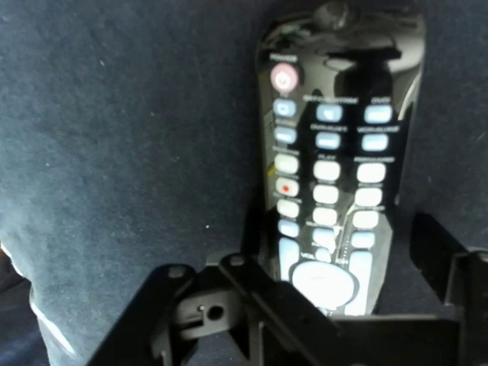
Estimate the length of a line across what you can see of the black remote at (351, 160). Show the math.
Real span ≈ 4.6 cm
Edge pixels: (263, 148), (401, 167)
Apparent span = sqrt((401 - 263)^2 + (167 - 148)^2) = 139 px
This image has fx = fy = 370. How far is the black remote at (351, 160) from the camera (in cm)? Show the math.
Distance = focal length * real span / apparent span = 370 * 4.6 / 139 = 12.2 cm
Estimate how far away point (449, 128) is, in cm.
14.3
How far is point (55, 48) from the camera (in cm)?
12.9
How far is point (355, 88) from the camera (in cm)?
10.6
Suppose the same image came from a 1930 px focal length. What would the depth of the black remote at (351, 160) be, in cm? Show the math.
Distance = focal length * real span / apparent span = 1930 * 4.6 / 139 = 63.9 cm
